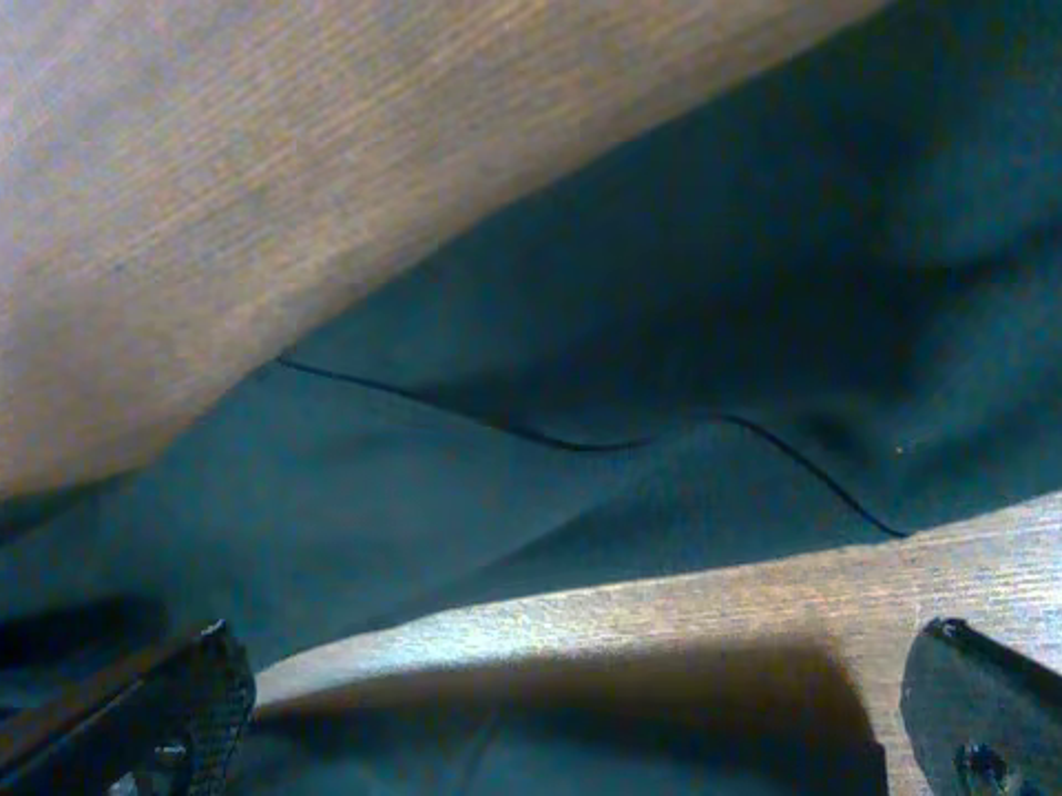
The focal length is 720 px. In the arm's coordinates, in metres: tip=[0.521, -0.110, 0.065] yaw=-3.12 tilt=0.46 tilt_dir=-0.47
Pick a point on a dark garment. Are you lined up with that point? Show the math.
Dark garment: at (892, 301)
Going straight down, the gripper lands at: (699, 495)
Offset right in the image ≈ 0.034 m
Offset up in the image ≈ 0.043 m
Image right, in the arm's axes = (cos(yaw), sin(yaw)) = (cos(-3.12), sin(-3.12)) = (-1.000, -0.022)
Image up, in the arm's axes = (-sin(yaw), cos(yaw)) = (0.022, -1.000)
Move = offset right · image right + offset up · image up = 0.034 · (-1.000, -0.022) + 0.043 · (0.022, -1.000) = (-0.033, -0.044) m
Target = tip + move = (0.521, -0.110) + (-0.033, -0.044) = (0.488, -0.154) m
Distance to move = √((-0.033)² + (-0.044)²) = 0.055 m
Lined up (within 0.02 m)? 0.055 ≥ 0.02, so no
